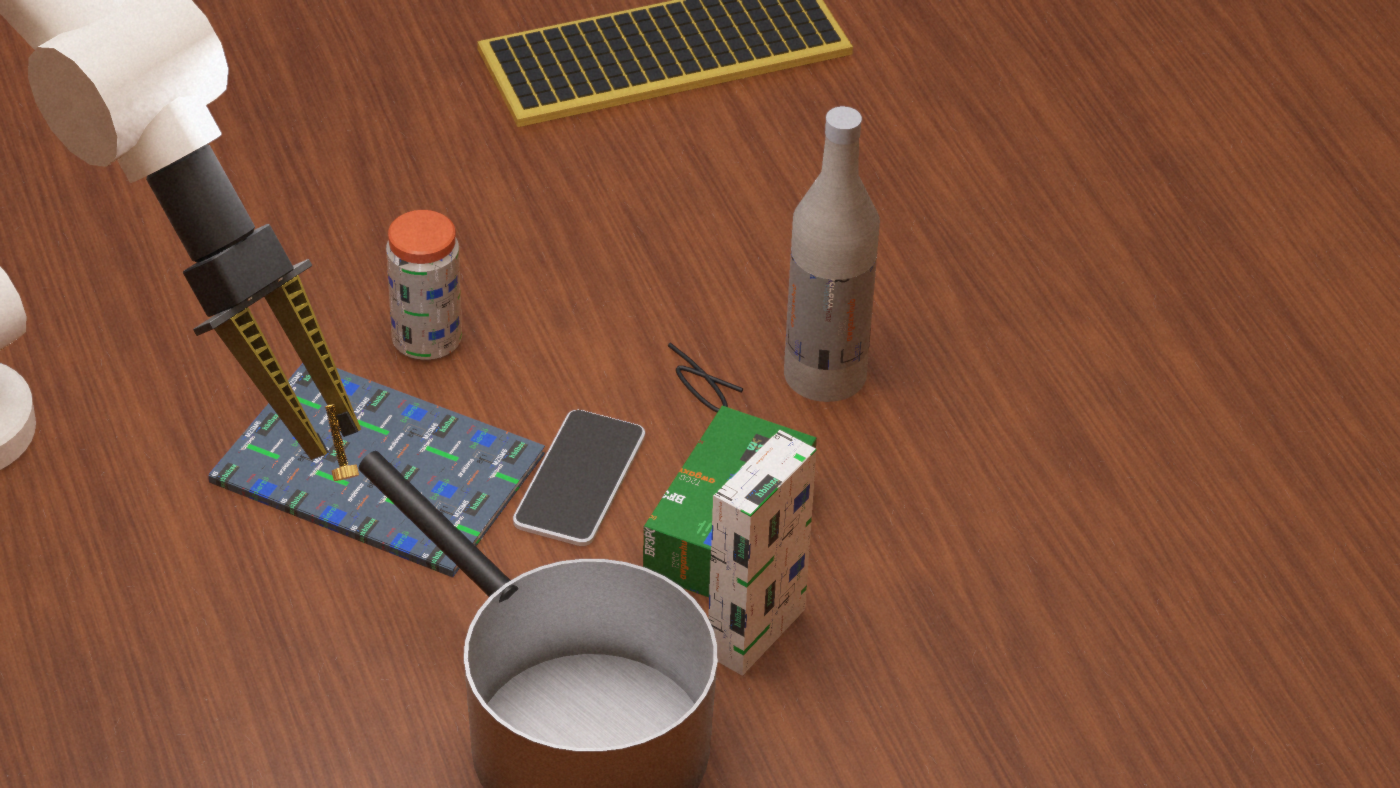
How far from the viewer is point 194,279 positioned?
90.84 inches

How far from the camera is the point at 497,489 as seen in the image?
2768 millimetres

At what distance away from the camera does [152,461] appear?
2.80 meters

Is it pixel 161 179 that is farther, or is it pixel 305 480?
pixel 305 480

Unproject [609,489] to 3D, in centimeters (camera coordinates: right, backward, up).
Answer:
(-7.9, -277.4, -8.4)

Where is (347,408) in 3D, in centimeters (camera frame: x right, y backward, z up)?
(-26.2, -235.5, -1.1)

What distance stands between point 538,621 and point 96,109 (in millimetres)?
603

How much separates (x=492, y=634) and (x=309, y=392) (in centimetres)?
39.2

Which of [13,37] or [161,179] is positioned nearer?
[161,179]

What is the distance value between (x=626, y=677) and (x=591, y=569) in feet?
0.36

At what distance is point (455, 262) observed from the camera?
283.2cm

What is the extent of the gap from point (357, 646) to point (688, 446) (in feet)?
1.20

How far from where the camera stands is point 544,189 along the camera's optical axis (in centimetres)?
307.0

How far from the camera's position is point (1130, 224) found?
3.05 m

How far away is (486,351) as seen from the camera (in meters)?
2.91

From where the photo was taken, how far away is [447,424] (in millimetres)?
2824

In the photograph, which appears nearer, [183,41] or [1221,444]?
[183,41]
